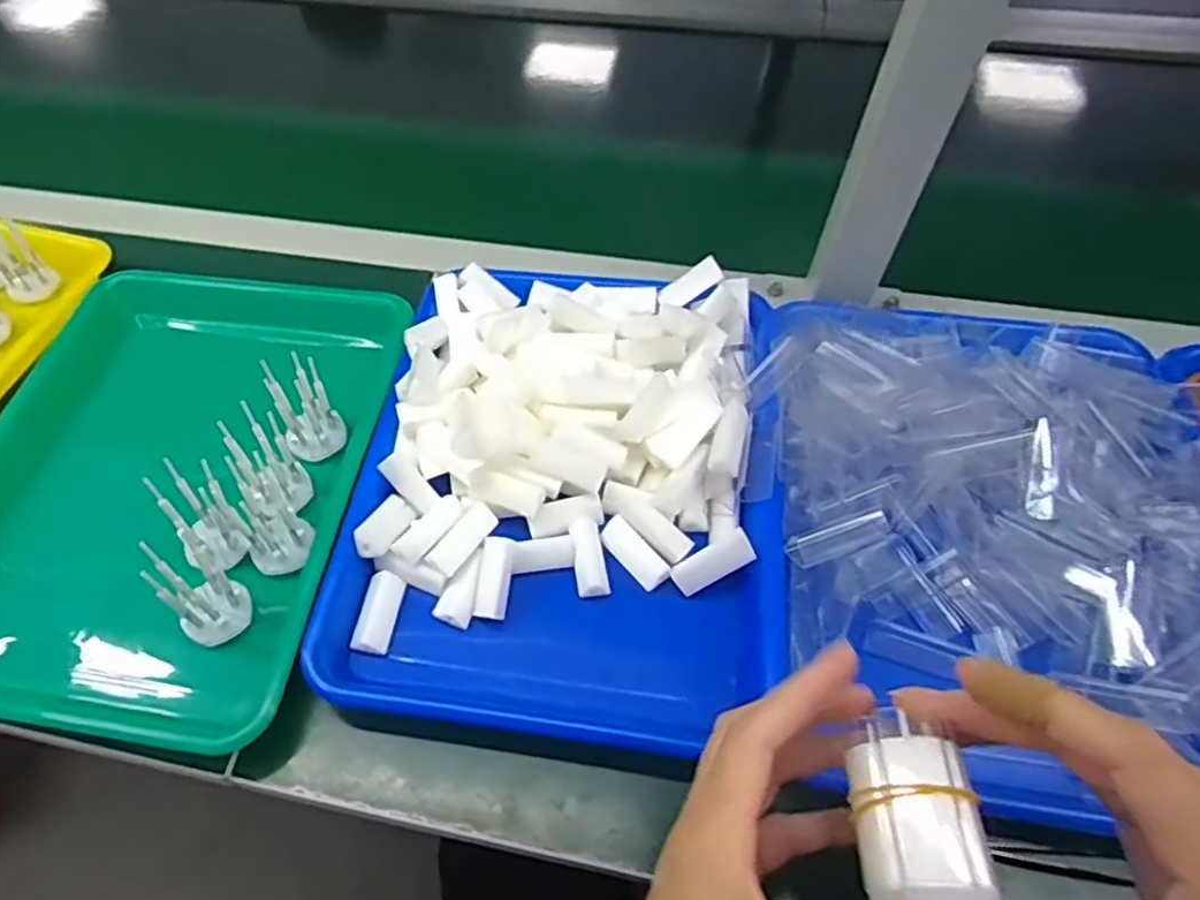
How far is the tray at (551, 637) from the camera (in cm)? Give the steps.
Edge pixels: (306, 627), (787, 624)
True size ≈ 30.0 cm
Apparent size = √((787 - 306)² + (627 - 624)²) = 481 px
Focal length ≈ 740 px
Distance from the camera = focal length × true size / apparent size = 740 × 30.0 / 481 = 46.2 cm
